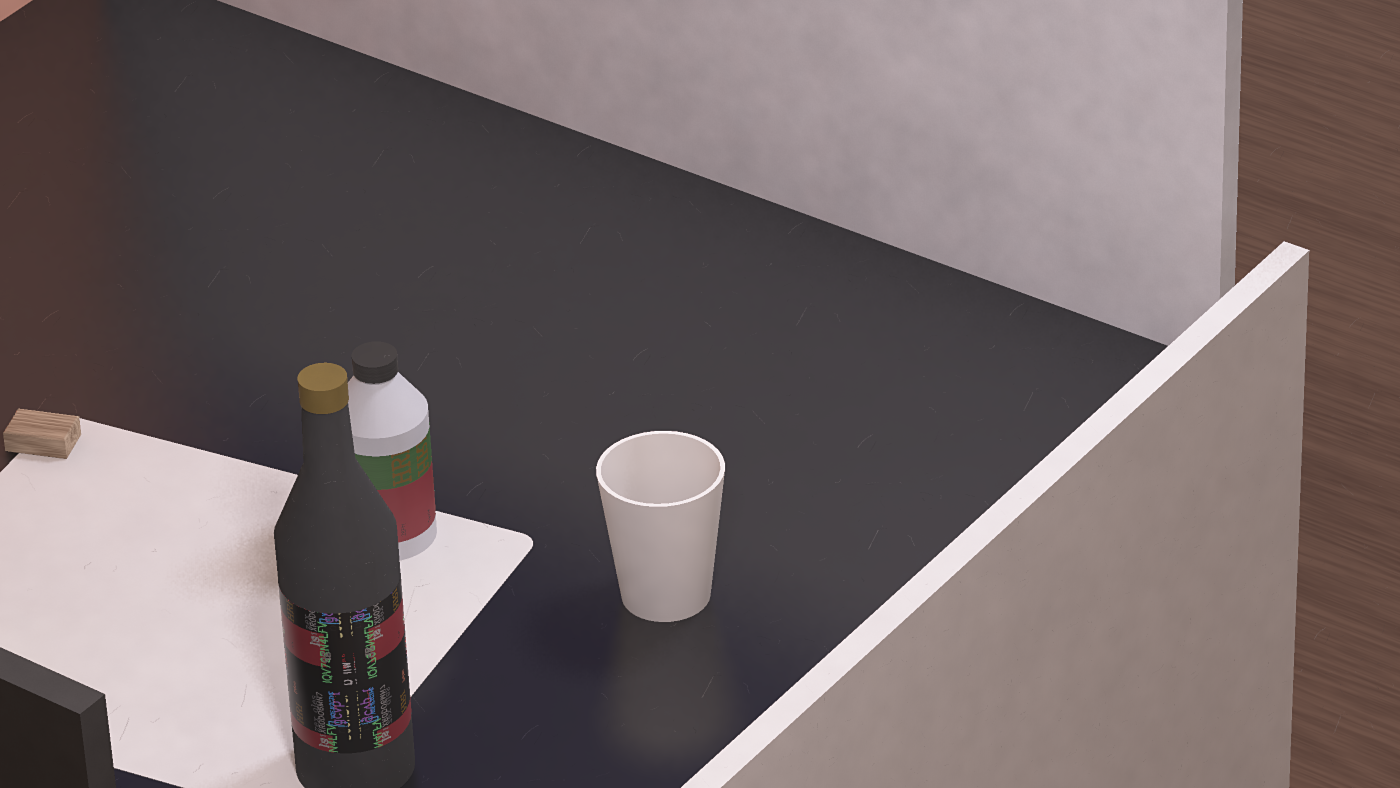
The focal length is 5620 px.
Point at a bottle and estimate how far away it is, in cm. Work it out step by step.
Location: (342, 606)
Edges: (278, 582), (400, 572)
Size in pixels = sqrt((400 - 278)^2 + (582 - 572)^2) = 122 px
True size: about 7.5 cm
Depth = focal length * true size / size in pixels = 5620 * 7.5 / 122 = 345.5 cm
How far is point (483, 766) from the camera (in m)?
3.56
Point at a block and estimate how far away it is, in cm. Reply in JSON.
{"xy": [42, 433], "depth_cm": 384.9}
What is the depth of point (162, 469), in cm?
383.9
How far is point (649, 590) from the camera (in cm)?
366.5
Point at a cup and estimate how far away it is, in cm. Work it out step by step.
Location: (662, 520)
Edges: (660, 431), (660, 621)
Size in pixels = 621 - 431 = 190 px
True size: about 12.4 cm
Depth = focal length * true size / size in pixels = 5620 * 12.4 / 190 = 366.8 cm
